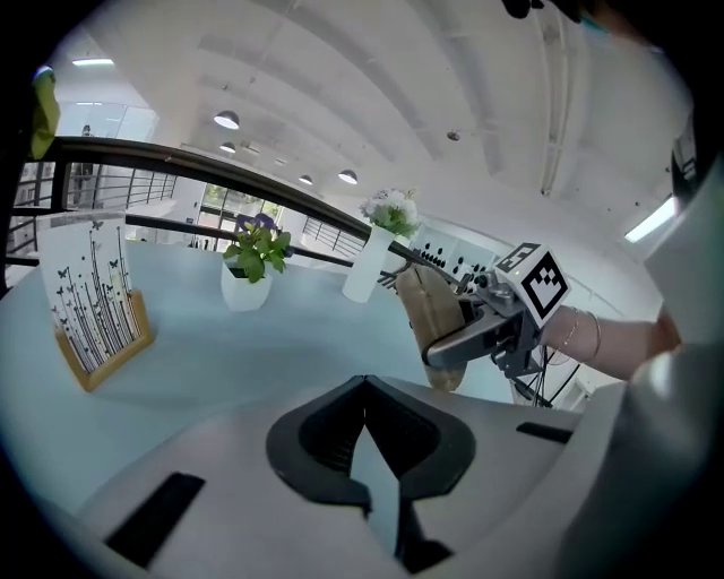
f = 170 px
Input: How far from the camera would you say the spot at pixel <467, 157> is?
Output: around 2.61 m
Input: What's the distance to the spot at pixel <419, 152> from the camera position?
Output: around 3.17 m
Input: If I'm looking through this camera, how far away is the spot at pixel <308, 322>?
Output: around 0.31 m
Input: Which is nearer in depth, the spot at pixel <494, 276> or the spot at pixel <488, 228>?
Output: the spot at pixel <494, 276>
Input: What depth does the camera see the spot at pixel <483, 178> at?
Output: around 2.71 m
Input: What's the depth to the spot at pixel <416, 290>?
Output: around 0.18 m
